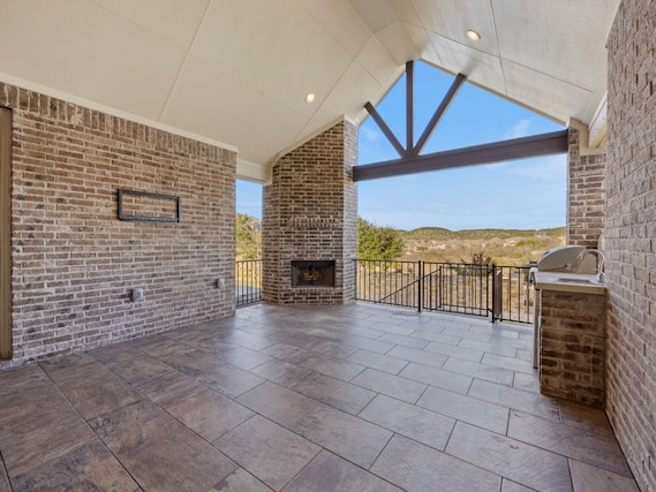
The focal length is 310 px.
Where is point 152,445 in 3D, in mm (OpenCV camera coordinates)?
(-996, 1131, 1702)

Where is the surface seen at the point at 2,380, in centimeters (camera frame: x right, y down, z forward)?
(-269, 111, 244)

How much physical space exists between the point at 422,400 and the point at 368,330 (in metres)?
1.72

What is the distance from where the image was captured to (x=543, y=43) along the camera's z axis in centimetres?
270

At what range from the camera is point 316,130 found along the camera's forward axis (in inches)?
218

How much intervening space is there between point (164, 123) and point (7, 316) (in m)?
2.59

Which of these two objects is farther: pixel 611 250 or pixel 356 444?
pixel 611 250

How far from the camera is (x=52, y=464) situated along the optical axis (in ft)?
5.06

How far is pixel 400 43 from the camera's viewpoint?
14.7 feet

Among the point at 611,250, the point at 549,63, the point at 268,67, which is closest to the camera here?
the point at 611,250

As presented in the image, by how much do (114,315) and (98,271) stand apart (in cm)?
53

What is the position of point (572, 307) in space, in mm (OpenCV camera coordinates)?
(1783, 448, 2302)

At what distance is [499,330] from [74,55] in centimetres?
543

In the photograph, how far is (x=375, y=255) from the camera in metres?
9.77

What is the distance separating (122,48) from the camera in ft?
9.34

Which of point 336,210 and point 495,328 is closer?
point 495,328

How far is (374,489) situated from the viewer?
56.2 inches

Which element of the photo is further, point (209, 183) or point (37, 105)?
point (209, 183)

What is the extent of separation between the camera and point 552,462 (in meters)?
1.63

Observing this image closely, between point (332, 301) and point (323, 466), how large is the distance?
4.01 m

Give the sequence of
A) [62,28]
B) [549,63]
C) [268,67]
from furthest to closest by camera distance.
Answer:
1. [268,67]
2. [549,63]
3. [62,28]

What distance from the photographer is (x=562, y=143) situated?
13.2 feet

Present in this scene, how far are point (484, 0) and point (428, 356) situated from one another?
3204 millimetres
